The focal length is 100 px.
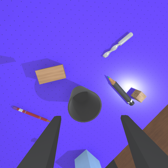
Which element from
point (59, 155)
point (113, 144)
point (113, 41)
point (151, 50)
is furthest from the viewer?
point (113, 144)

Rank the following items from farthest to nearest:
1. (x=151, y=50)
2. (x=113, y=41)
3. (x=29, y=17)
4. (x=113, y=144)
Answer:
(x=113, y=144)
(x=151, y=50)
(x=113, y=41)
(x=29, y=17)

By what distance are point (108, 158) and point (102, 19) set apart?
47.3 centimetres

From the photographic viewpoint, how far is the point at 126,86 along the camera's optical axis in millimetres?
340

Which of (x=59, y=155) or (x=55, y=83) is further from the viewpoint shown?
(x=59, y=155)

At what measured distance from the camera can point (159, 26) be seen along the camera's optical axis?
317 mm

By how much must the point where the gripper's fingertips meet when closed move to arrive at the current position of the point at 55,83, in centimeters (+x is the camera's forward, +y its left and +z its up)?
(17.1, 9.1, 4.2)

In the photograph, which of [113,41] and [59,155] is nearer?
[113,41]

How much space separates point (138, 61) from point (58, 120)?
314mm

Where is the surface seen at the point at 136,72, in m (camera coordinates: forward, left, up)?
(0.335, -0.169, 0.037)

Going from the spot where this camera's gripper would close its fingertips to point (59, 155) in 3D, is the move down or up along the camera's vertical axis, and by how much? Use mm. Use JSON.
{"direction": "down", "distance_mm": 203}

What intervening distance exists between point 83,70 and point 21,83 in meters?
0.175

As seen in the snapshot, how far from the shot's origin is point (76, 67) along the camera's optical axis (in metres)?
0.300

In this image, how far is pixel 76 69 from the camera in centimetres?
30.1

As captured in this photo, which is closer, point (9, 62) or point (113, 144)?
point (9, 62)

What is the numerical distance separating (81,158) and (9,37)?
41.5 cm

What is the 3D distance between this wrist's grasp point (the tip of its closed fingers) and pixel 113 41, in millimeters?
252

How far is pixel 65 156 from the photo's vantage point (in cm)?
35.5

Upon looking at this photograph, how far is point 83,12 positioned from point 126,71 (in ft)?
0.685

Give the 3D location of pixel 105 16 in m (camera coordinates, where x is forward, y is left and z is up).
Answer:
(0.285, -0.060, 0.185)

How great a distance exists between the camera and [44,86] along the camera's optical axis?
0.970 feet

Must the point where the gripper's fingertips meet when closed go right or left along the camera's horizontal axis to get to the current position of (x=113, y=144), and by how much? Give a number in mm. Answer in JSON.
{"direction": "right", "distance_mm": 99}

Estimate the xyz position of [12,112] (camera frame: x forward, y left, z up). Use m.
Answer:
(0.295, 0.203, -0.080)

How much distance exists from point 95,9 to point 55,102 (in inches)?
11.11

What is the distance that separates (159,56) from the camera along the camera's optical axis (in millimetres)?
338

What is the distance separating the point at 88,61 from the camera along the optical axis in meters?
0.302

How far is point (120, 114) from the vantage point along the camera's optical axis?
35.8 cm
